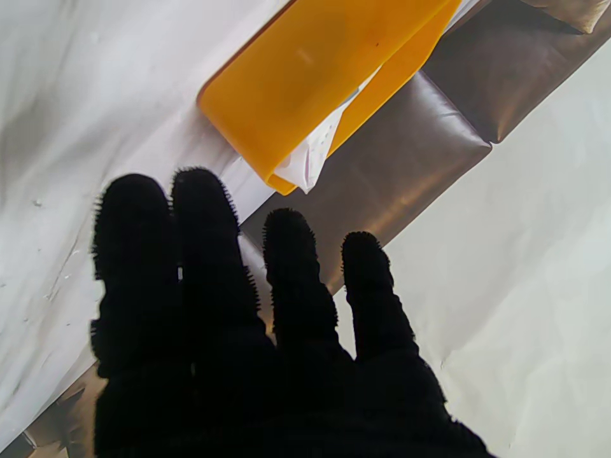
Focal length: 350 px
Estimate the real-world distance between the point at column 95, row 393 and the point at column 550, row 141.
Answer: Around 0.825 metres
Is the point at column 369, row 321 more in the foreground than the point at column 391, row 259? True or false?
Answer: True
Which is at less depth: the point at column 76, row 426 or the point at column 149, row 142?
Answer: The point at column 149, row 142
Give me the range from the camera to the point at column 550, row 141.
Answer: Around 0.543 metres
